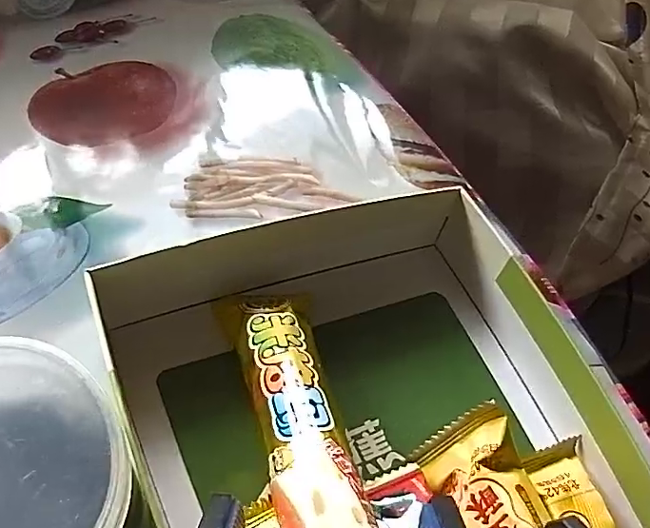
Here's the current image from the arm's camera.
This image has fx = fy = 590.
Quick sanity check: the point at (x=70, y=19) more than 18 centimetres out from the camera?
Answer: yes
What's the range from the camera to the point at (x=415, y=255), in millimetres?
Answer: 247 millimetres
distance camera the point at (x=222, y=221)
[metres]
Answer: 0.253 metres
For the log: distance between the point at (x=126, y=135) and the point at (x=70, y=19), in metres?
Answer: 0.155 metres
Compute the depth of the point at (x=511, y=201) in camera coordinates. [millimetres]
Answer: 544 millimetres
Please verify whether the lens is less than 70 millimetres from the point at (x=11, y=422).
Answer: no
